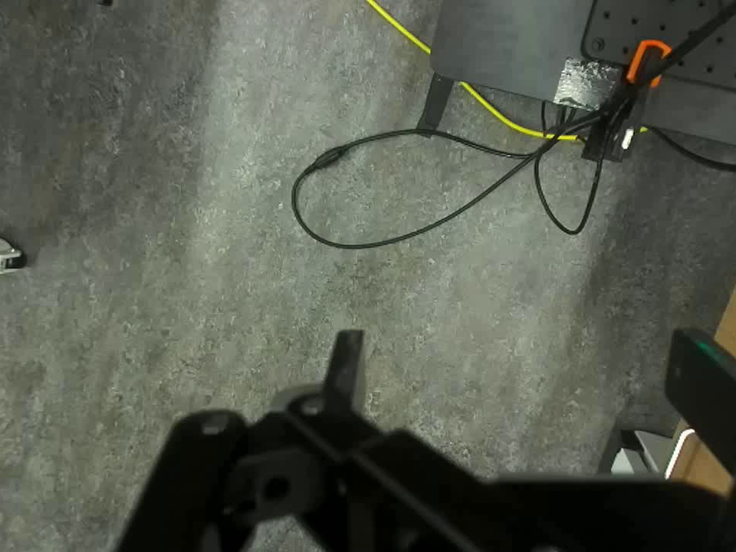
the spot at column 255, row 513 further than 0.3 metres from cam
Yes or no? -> no
